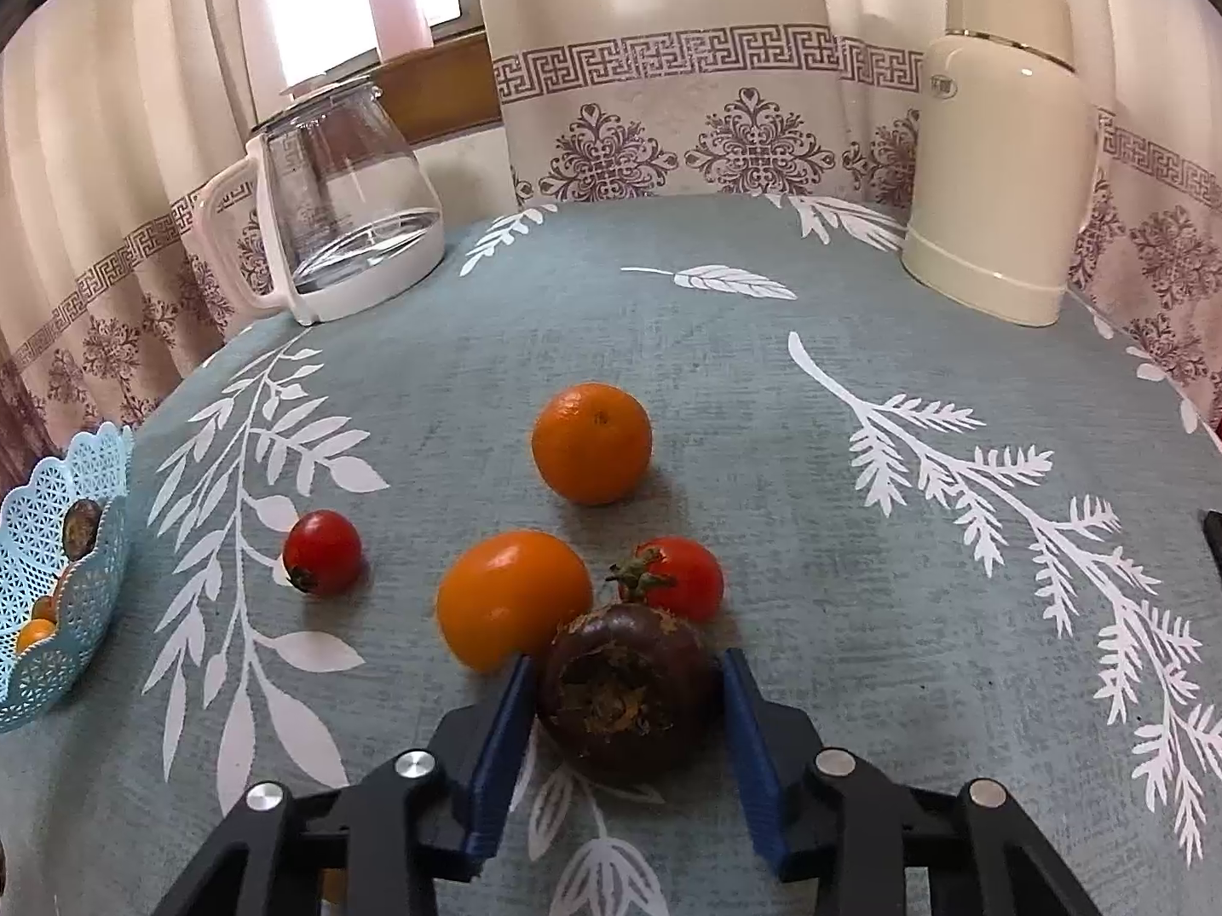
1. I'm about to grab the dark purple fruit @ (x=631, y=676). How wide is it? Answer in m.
Approximately 0.040 meters
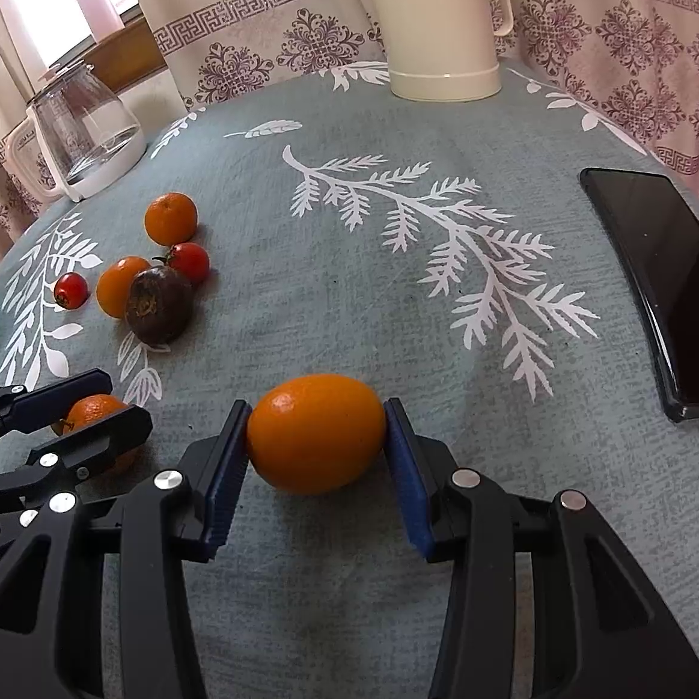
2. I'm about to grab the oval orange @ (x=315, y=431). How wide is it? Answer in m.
Approximately 0.041 meters
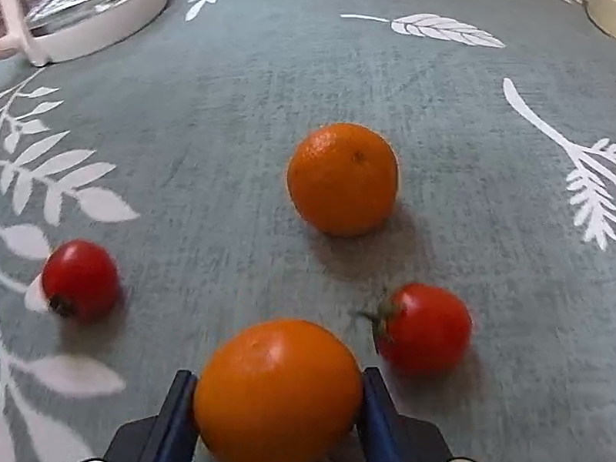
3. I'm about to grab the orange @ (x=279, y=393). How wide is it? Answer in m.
Approximately 0.040 meters
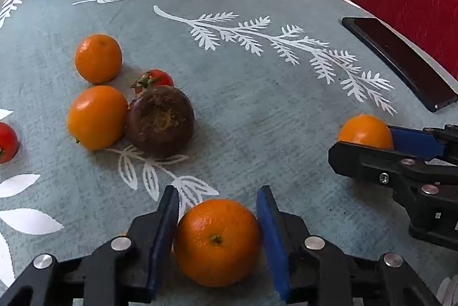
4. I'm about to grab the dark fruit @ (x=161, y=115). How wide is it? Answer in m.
Approximately 0.040 meters
